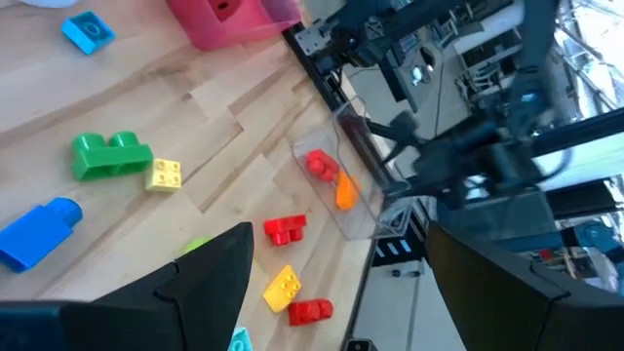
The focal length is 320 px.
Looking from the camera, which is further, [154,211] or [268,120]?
[268,120]

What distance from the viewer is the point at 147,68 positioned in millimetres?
393

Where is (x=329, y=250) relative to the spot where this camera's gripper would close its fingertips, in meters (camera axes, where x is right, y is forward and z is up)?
(0.016, 0.459, -0.109)

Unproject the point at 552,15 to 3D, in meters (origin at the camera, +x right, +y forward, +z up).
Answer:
(0.333, 0.438, 0.229)

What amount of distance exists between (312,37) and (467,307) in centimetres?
72.1

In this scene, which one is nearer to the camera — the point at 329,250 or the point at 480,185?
the point at 480,185

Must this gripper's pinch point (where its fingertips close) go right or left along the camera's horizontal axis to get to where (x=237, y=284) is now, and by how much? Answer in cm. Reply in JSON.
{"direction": "left", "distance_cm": 3.2}

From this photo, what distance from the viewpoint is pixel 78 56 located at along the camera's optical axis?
33.2 centimetres

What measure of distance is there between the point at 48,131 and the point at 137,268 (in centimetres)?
15.4

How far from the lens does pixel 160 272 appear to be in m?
0.069

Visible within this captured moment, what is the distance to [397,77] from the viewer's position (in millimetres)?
1063

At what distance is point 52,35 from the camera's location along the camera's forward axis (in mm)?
319

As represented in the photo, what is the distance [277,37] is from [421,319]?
104.08 inches

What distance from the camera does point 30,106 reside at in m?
0.286

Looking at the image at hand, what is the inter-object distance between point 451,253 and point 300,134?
536mm

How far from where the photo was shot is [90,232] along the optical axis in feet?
0.960

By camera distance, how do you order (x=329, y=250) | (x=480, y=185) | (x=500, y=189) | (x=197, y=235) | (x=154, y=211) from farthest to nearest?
(x=329, y=250) > (x=480, y=185) > (x=500, y=189) > (x=197, y=235) > (x=154, y=211)

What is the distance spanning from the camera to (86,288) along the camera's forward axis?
0.910 ft

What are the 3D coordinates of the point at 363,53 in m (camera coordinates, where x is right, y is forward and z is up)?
(0.097, 0.627, 0.250)

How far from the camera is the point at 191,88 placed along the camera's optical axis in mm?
439

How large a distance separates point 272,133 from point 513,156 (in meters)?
0.369

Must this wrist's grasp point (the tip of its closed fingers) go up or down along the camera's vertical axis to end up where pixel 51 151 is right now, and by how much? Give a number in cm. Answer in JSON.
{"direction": "up", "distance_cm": 4.4}

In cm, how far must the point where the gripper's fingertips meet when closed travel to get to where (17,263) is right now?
26.3

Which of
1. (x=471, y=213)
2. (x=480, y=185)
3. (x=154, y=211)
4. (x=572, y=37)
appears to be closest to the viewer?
(x=154, y=211)

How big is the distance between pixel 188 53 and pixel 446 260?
0.469 m

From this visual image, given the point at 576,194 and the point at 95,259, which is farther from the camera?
the point at 576,194

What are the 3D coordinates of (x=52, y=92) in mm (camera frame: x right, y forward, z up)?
(-254, 303, 84)
